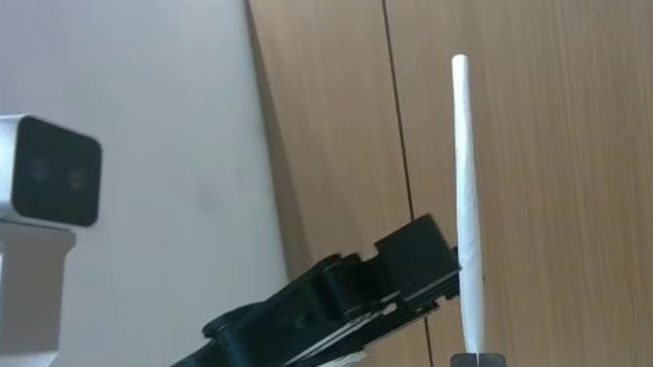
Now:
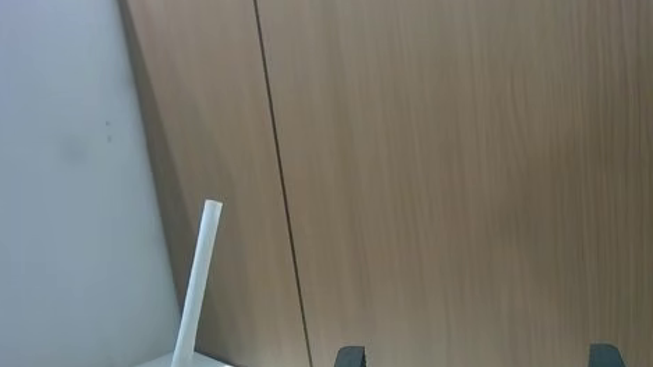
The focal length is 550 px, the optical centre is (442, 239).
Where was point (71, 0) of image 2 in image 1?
[211, 56]
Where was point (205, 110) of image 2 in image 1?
[333, 158]
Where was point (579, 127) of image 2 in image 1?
out of view
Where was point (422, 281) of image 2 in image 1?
[582, 356]
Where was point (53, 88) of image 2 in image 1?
[192, 141]
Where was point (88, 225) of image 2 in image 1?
[218, 275]
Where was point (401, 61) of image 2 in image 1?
[561, 102]
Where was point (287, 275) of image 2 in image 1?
[417, 335]
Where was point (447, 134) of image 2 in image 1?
[620, 185]
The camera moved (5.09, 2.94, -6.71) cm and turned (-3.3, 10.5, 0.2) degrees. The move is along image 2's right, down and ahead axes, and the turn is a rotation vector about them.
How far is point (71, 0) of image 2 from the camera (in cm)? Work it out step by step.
In image 1: (211, 56)
Lens distortion: small
Without the rotation = (211, 56) rotated by (3.3, -10.5, -0.2) degrees = (73, 0)
Parallax in x = 73 - 71 = 2 px, too small to triangulate
Depth by eye ≈ 76.6 cm
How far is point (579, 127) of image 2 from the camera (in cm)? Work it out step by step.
In image 1: out of view, so can't triangulate
Depth by eye ≈ 40.1 cm
